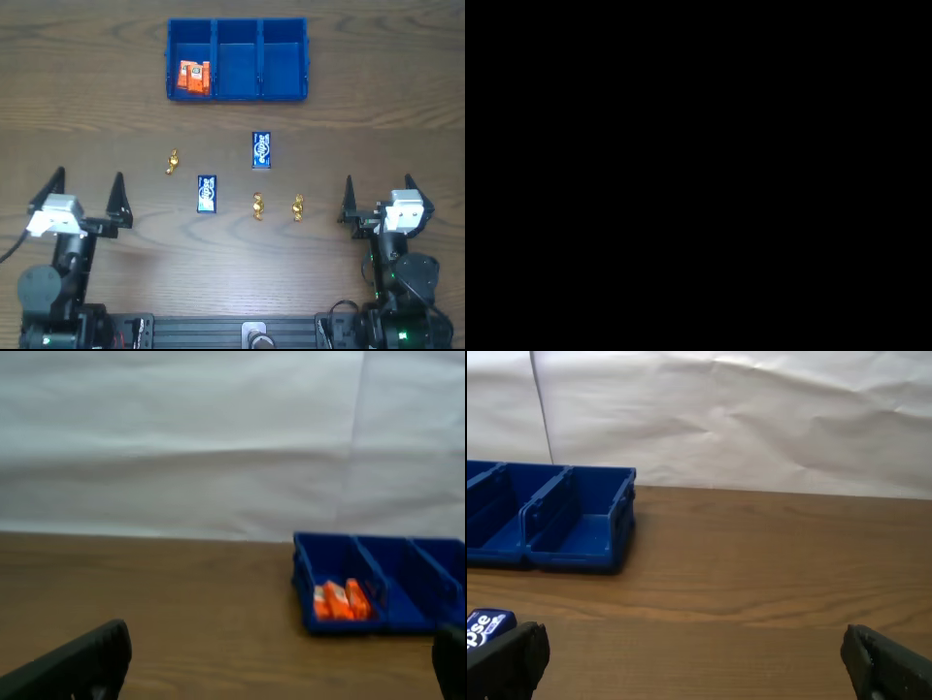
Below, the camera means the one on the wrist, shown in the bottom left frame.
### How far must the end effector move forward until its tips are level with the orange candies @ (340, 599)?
27.1 cm.

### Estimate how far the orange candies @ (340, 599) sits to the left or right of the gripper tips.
8.0 cm right.

